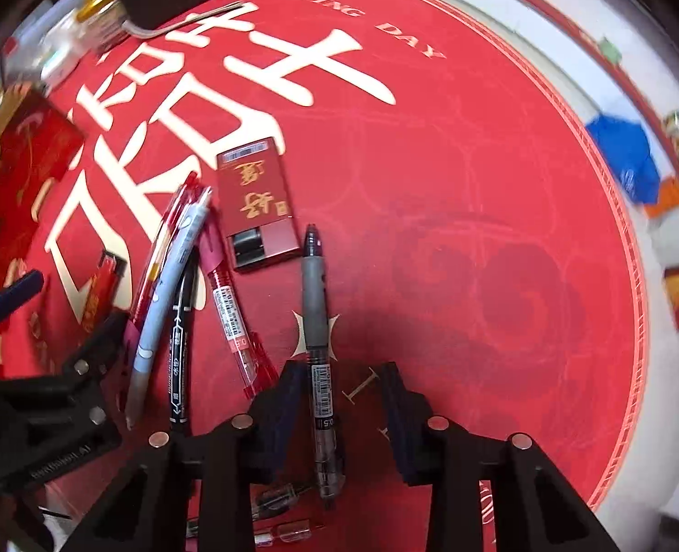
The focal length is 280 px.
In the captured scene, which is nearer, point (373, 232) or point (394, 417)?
point (394, 417)

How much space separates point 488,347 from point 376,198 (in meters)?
0.098

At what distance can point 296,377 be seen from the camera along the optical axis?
0.098 meters

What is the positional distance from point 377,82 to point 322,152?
0.074 meters

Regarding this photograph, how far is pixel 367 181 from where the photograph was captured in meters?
0.144

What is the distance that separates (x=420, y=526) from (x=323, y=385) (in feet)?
0.369

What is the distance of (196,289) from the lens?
0.131 metres

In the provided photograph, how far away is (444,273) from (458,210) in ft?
0.124

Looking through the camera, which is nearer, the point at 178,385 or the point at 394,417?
the point at 394,417

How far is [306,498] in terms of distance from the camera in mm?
113

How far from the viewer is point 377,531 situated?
0.110m

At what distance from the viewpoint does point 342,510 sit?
112mm

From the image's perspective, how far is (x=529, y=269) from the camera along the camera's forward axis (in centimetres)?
14.0

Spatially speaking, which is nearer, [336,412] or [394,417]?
[394,417]

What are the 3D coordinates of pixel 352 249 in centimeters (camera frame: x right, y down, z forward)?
(0.6, -1.3, 13.7)

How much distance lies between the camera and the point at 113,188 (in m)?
0.141

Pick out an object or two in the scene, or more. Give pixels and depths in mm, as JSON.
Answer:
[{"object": "grey-grip pen", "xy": [315, 323], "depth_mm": 120}]

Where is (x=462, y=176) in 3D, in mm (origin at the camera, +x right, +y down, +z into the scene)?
(72, -60, 148)
